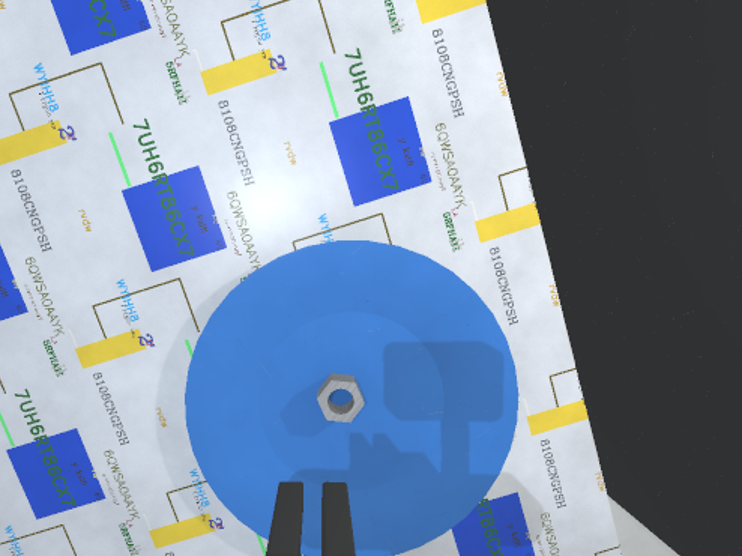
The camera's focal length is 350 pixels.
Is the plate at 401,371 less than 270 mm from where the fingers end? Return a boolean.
true
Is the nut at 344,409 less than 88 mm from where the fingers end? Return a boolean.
false
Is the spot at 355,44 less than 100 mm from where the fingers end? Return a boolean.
false
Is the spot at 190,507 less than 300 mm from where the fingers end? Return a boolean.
true
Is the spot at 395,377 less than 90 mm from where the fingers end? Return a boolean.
false
